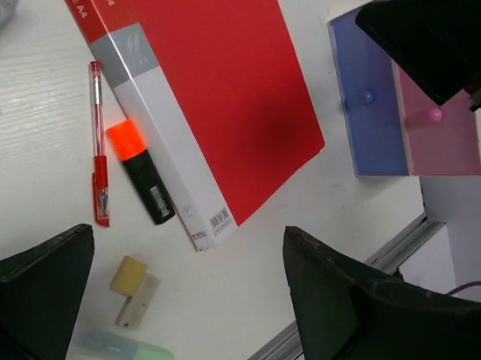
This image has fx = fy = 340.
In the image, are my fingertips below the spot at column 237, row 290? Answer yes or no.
No.
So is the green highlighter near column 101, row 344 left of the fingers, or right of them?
Going by the photo, left.
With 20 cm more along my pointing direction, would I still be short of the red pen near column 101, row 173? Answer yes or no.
No.
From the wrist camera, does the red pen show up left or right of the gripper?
Going by the photo, left.
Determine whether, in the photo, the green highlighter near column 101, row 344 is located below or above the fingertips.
The green highlighter near column 101, row 344 appears below the fingertips in the photo.
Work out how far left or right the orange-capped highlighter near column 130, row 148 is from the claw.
5.9 cm to the left.
